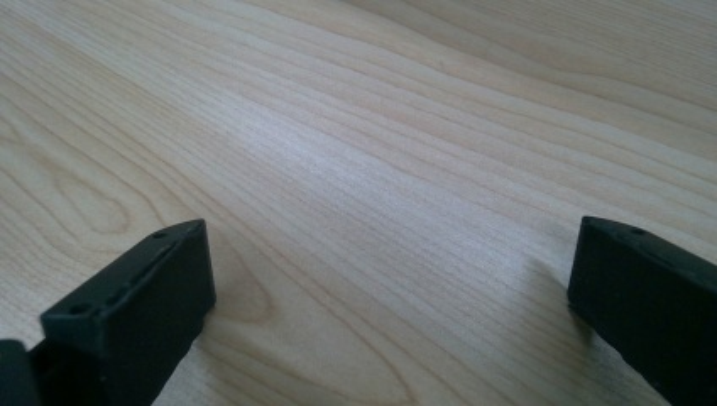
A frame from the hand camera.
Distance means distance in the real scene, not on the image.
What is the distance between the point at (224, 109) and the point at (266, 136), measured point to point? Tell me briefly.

roughly 0.8 inches

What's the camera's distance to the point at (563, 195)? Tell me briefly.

Looks like 4.4 inches.

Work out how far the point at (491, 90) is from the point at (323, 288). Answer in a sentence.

It's about 3.6 inches.

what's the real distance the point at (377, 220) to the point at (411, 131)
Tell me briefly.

About 1.4 inches.

